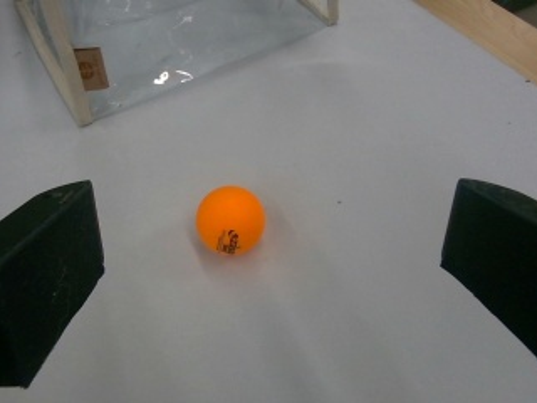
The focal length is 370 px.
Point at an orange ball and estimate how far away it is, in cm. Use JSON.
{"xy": [230, 222], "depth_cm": 19.6}
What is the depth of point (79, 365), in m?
0.191
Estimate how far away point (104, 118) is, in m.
0.285
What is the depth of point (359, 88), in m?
0.294
